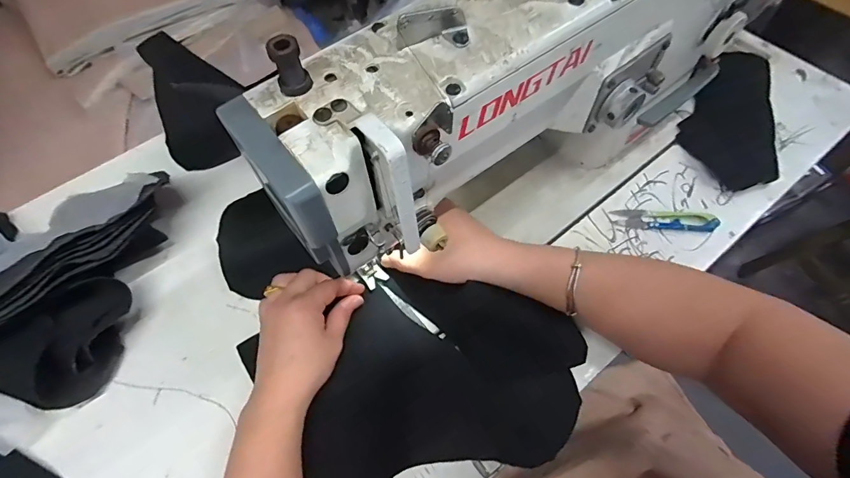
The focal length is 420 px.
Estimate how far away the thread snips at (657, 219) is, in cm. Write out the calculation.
Endpoints: (610, 214), (719, 220)
Actual size ≈ 11.6 cm
Size in the image = √((719 − 610)² + (220 − 214)²) = 109 px
Depth = focal length × actual size ÷ size in the image = 420 × 11.6 ÷ 109 = 44.7 cm
